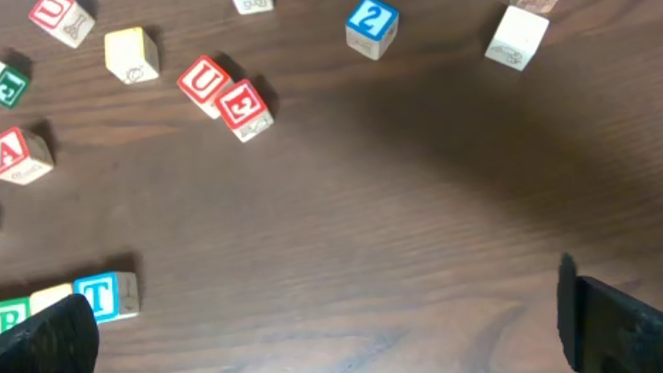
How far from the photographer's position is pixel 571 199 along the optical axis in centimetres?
32.8

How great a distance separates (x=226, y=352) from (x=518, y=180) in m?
0.239

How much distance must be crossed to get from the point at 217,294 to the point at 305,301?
6.3 centimetres

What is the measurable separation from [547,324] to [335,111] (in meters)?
0.208

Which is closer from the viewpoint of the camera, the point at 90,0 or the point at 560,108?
the point at 560,108

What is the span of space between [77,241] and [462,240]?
284mm

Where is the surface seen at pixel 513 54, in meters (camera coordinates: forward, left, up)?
(0.333, -0.132, 0.096)

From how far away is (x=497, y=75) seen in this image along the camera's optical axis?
1.150ft

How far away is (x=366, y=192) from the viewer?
1.110 feet

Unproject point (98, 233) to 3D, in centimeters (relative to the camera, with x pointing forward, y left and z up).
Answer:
(34.5, 17.6, -3.5)

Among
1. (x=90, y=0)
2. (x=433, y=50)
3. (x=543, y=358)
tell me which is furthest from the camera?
(x=90, y=0)

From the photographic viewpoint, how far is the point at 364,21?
0.334 metres

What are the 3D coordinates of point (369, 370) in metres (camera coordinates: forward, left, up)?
(0.313, -0.025, -0.123)

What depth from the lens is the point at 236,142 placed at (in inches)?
13.90

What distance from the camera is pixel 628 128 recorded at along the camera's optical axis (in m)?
0.335

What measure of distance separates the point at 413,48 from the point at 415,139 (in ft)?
0.246

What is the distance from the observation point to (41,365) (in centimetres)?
7.5

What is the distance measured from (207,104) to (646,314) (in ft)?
0.997

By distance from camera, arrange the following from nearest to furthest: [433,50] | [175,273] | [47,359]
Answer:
[47,359] → [175,273] → [433,50]

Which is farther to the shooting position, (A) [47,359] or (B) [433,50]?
(B) [433,50]

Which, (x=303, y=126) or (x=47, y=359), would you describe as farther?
(x=303, y=126)

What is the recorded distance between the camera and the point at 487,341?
1.024 feet

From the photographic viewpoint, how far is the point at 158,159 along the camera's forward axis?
355 millimetres
